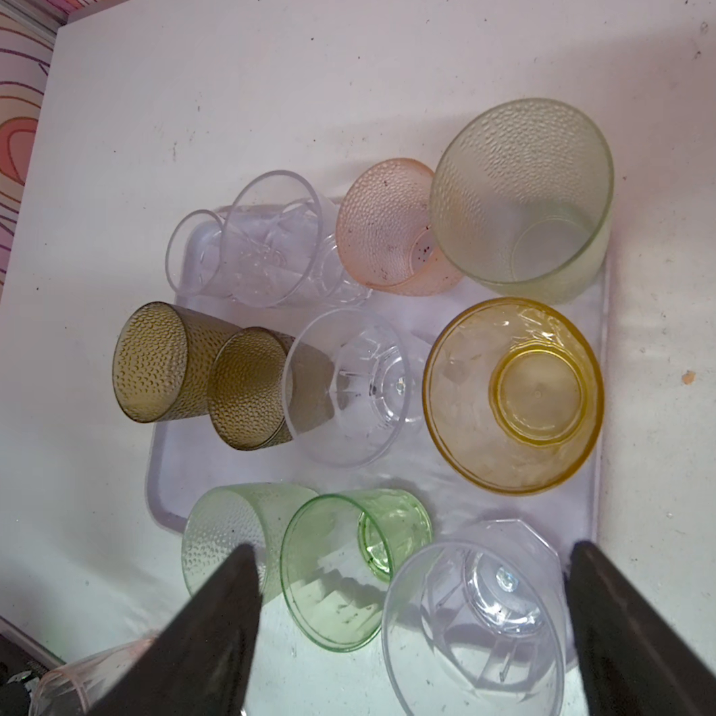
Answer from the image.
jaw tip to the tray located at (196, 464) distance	15 inches.
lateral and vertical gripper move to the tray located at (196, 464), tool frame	7 inches left / 8 inches down.
